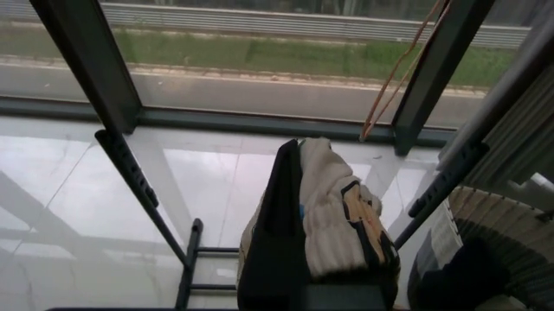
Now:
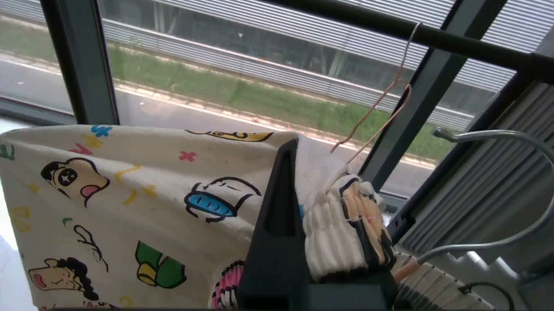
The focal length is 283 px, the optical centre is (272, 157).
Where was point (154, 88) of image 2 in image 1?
[168, 65]
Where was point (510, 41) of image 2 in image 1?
out of view
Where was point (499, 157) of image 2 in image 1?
out of view
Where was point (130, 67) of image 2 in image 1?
[140, 49]
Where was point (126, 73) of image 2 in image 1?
[138, 56]
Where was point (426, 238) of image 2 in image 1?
[480, 173]
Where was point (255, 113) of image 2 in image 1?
[273, 71]
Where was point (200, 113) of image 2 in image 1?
[218, 82]
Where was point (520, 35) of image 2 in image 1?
out of view
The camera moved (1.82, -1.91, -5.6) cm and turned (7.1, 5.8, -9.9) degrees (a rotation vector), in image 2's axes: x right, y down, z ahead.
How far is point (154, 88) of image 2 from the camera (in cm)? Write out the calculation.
In image 1: (168, 65)
Lens distortion: small
Corrected for the turn = (168, 65) rotated by (-7.1, -5.8, 9.9) degrees = (154, 81)
Parallax in y = 81 - 88 = -7 px, too small to triangulate
Depth: about 141.8 cm
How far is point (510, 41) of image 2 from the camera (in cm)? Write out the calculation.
In image 1: out of view, so can't triangulate
Depth: about 103.7 cm
